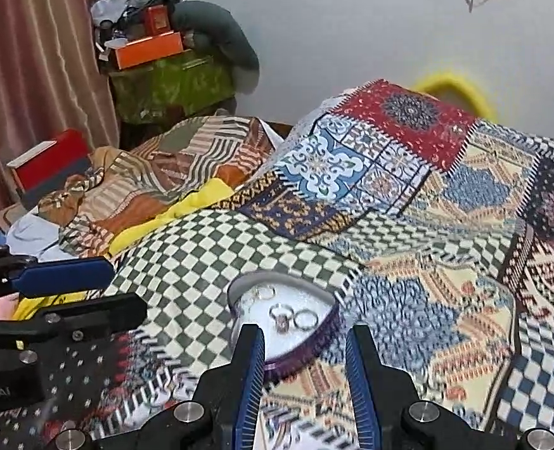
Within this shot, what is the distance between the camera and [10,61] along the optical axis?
138.2cm

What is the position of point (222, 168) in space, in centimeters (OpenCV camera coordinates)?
(-15.0, -15.3, 105.5)

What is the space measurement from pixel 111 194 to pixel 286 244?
2.195 feet

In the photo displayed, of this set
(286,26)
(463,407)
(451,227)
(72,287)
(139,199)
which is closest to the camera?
(72,287)

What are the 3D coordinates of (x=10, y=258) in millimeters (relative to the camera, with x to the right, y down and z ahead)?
(-146, 16, 177)

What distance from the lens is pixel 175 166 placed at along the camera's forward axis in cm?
111.2

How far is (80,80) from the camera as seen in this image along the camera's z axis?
5.352ft

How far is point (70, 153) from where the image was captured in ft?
3.885

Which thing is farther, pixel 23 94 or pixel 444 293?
pixel 23 94

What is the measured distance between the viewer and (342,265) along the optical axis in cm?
39.3

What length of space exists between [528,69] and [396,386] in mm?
1410

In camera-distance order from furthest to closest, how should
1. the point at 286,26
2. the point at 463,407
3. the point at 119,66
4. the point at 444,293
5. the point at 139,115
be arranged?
the point at 139,115, the point at 286,26, the point at 119,66, the point at 444,293, the point at 463,407

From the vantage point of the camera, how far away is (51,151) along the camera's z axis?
113.5 centimetres

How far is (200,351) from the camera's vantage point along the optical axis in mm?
342

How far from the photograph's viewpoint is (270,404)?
10.75 inches

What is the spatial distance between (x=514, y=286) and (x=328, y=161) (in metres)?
0.345

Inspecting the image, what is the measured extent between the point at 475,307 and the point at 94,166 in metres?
1.085

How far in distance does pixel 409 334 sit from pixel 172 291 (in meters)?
0.233

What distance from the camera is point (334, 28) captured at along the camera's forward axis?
4.682 ft

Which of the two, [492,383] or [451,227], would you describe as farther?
[451,227]

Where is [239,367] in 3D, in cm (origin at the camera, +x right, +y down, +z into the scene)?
(-1.0, 3.6, 9.5)

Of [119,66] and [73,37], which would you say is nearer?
[119,66]

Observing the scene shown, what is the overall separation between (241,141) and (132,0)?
103.9 centimetres
